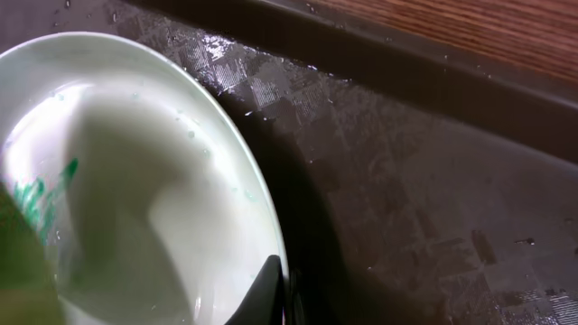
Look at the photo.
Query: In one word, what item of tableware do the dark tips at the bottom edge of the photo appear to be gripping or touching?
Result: Plate
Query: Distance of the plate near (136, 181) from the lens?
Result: 124mm or so.
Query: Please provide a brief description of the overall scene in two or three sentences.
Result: A round, glossy white dish with a green marking lies on a wet, dark tray with a raised edge. A wood-grained surface is visible beyond the tray, and dark pointed tips meet the rim of the dish at the bottom of the view. A blurred olive-green shape occupies the lower left corner.
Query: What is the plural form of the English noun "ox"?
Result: The plural is "oxen".
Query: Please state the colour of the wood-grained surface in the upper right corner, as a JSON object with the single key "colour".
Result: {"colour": "reddish brown"}
